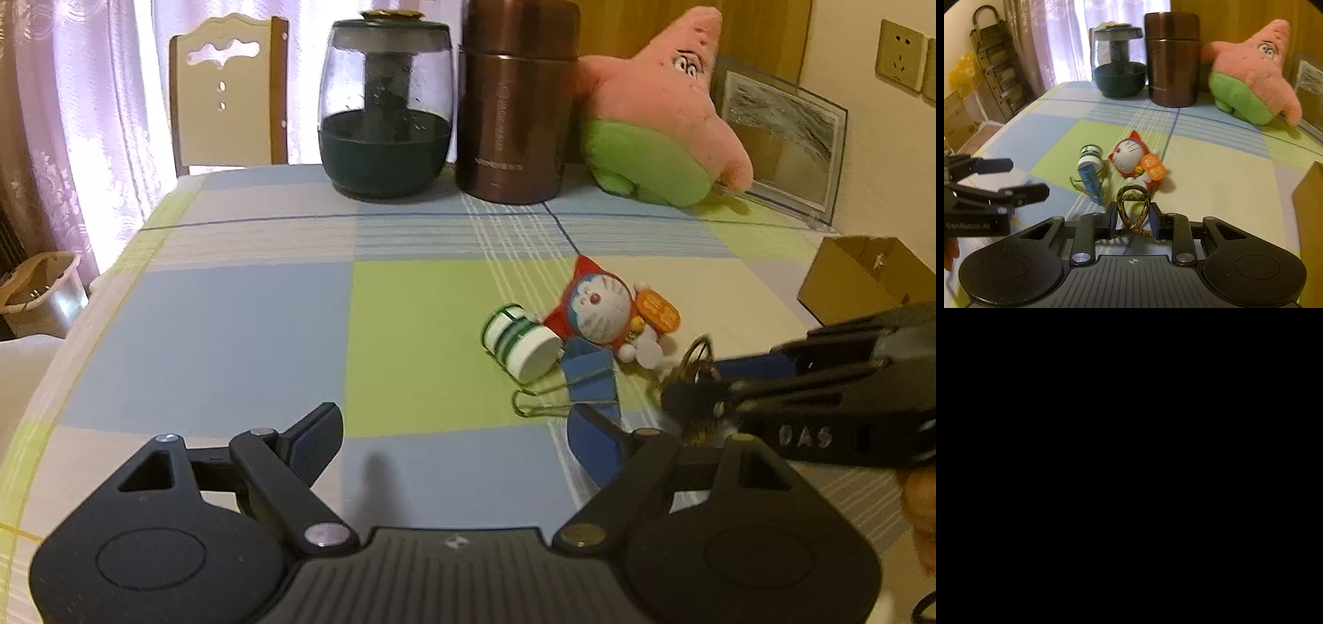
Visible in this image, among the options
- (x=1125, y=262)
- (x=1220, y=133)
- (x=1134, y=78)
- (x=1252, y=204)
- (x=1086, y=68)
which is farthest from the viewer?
(x=1086, y=68)

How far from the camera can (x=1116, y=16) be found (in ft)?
3.06

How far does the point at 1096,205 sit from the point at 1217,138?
0.21m

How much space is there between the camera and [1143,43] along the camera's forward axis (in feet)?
1.01

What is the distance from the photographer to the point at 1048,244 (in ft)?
0.20

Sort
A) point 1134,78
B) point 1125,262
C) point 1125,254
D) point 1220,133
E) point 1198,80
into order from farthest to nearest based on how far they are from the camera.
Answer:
point 1134,78
point 1198,80
point 1220,133
point 1125,254
point 1125,262

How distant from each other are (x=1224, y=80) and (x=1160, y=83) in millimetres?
124

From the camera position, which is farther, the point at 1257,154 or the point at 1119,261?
the point at 1257,154

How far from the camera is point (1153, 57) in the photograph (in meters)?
0.29

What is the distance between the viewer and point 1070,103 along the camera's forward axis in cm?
38.5

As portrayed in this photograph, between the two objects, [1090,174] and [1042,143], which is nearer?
[1090,174]

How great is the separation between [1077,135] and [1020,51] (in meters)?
1.92

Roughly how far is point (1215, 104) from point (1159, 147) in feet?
0.64

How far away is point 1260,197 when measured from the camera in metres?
0.18

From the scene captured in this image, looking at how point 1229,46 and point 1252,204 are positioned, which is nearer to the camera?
point 1252,204

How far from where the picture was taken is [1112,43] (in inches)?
12.08

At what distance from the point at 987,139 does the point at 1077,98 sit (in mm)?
936

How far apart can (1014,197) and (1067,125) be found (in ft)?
0.74

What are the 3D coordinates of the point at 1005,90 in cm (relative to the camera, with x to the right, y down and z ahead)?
(-139.5, -80.7, 146.2)

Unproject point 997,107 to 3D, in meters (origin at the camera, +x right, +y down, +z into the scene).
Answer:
(-1.425, -0.599, 1.411)

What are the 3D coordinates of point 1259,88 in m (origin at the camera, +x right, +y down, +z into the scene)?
(0.209, -0.123, 0.217)

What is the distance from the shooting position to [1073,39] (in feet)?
3.69

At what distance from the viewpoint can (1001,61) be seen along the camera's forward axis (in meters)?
1.29
